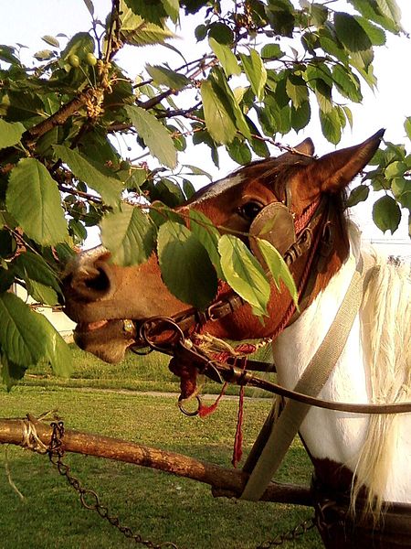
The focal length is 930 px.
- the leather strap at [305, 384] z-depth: 61.5 in
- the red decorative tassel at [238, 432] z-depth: 68.0 in
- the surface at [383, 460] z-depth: 60.1 in
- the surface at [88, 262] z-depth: 56.7 in
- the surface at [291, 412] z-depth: 62.4 in
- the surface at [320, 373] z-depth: 61.2 in
